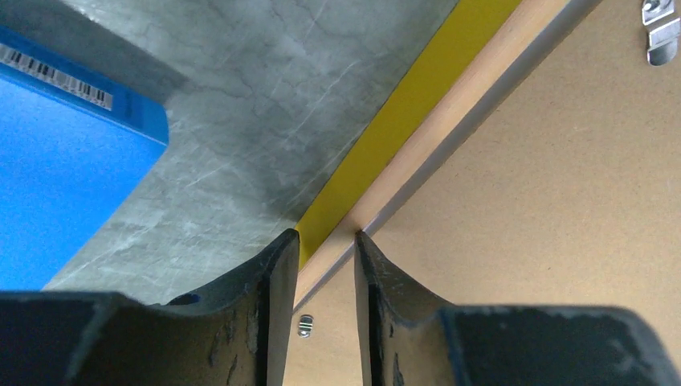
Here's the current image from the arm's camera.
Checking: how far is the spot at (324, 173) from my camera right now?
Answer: 0.142 m
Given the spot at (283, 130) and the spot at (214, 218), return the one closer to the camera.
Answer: the spot at (283, 130)
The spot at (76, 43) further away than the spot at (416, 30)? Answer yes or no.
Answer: no
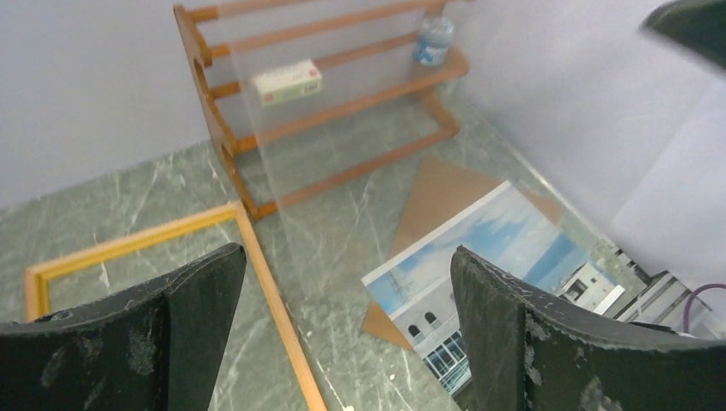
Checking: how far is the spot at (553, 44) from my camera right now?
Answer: 0.732 m
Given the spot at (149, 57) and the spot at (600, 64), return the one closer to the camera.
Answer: the spot at (149, 57)
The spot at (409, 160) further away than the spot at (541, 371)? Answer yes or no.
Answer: yes
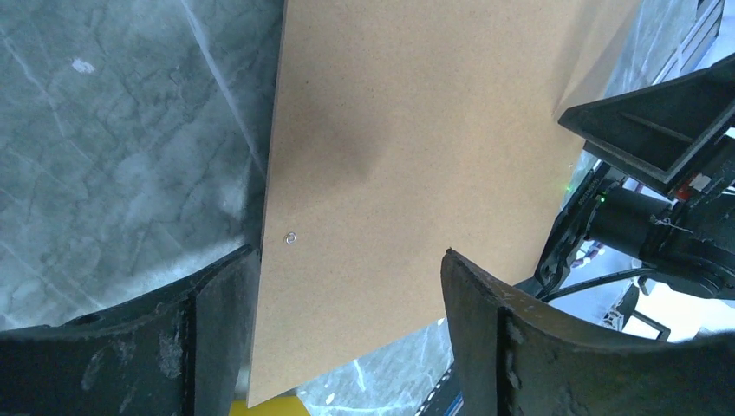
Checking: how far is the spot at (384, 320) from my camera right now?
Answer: 0.243 m
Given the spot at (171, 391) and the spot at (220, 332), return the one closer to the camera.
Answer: the spot at (171, 391)
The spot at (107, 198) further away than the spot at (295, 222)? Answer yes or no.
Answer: no
